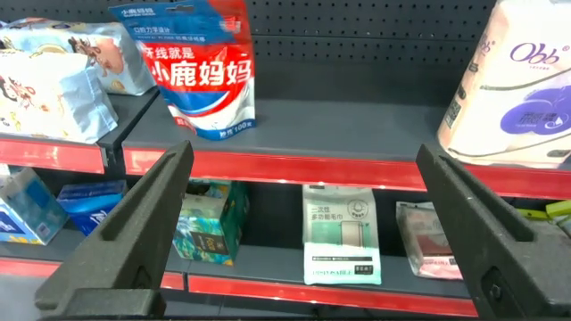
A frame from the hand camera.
**Question:** Let me know the depth of the surface at 208,27.
a) 32.8cm b) 8.8cm c) 17.0cm d) 63.5cm
**Answer:** a

**Question:** What's the camera's distance to the surface at 271,166?
a) 154.7cm b) 78.7cm c) 304.2cm d) 40.0cm
**Answer:** d

**Question:** Find the distance between the surface at 340,48 and the camera.
a) 57.9cm b) 29.0cm
**Answer:** a

**Question:** Which is the far one, the surface at 340,213 or the surface at 378,173?
a) the surface at 378,173 b) the surface at 340,213
**Answer:** b

